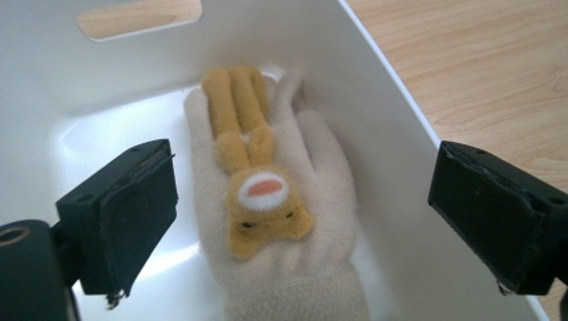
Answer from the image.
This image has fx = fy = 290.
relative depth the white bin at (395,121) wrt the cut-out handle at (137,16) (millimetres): -113
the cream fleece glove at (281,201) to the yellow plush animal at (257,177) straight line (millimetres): 16
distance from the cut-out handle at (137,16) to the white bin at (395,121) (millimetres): 237
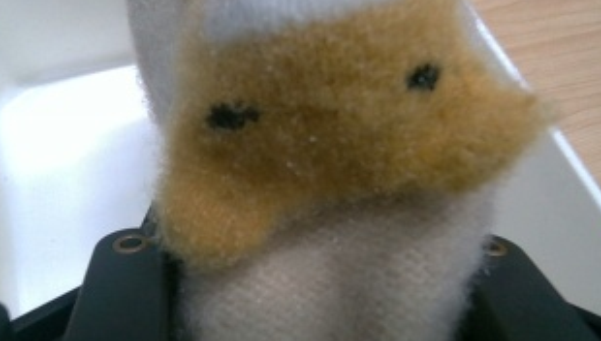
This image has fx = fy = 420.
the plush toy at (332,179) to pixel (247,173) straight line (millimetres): 13
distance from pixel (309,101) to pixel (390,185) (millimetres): 17
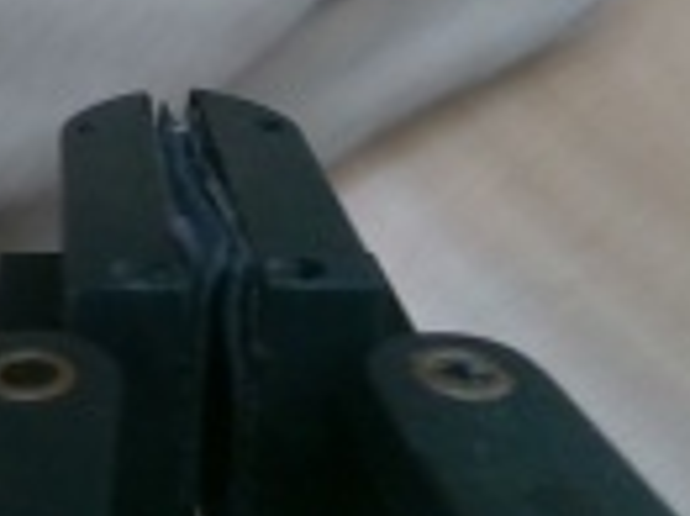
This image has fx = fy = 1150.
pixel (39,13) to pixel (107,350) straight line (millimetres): 59
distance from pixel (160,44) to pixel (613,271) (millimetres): 67
